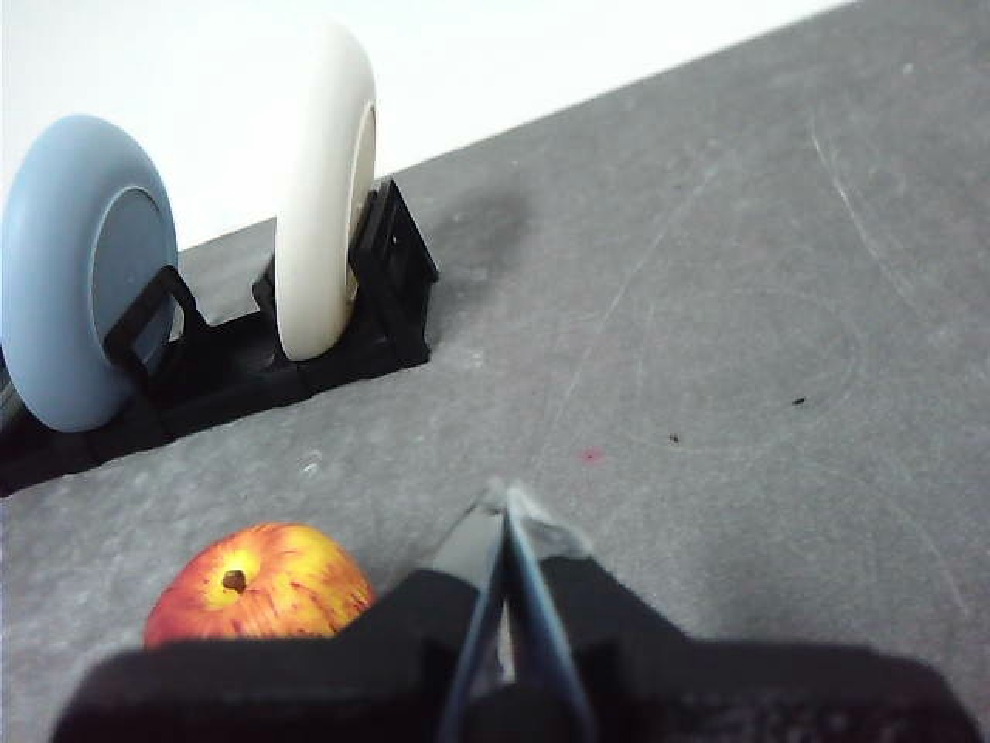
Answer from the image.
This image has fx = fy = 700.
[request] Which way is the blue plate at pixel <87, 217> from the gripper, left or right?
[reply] left
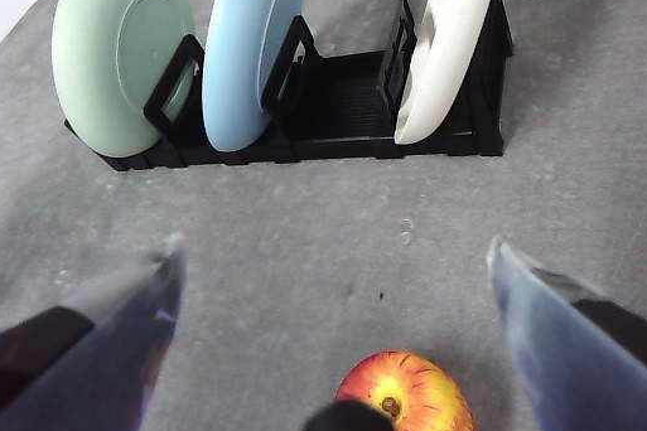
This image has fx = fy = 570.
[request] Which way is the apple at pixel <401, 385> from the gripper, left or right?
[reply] right
